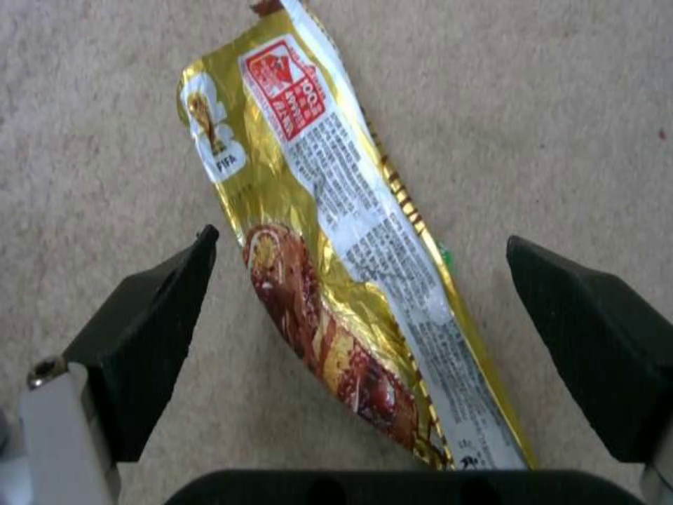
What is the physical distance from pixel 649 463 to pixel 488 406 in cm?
5.7

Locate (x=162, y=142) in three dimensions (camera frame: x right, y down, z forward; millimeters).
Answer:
(-88, -42, 171)

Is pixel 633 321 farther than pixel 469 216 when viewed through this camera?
No

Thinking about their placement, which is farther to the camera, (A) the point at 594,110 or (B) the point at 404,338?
(A) the point at 594,110

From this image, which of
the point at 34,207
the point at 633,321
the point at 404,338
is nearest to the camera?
the point at 633,321

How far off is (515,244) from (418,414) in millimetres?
57

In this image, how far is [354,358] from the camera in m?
0.13

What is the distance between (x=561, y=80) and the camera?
171 millimetres

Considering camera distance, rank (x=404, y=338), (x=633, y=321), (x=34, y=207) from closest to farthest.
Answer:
(x=633, y=321), (x=404, y=338), (x=34, y=207)

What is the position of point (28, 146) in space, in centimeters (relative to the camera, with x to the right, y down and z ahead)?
(-15.5, -4.1, 17.0)

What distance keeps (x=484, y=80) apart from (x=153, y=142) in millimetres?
169

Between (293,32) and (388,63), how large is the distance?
0.05 meters

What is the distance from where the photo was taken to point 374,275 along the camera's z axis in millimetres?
142

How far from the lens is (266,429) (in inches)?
5.77

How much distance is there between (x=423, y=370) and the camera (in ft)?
0.42

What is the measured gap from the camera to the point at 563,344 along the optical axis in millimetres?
95

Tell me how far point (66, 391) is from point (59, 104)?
16.4 centimetres

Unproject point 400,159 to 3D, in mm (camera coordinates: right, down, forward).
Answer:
(31, -34, 165)

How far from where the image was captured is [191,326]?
0.339ft

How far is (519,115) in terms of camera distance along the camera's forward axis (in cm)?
16.9

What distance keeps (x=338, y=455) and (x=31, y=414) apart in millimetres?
110

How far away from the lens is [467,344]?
13.6cm
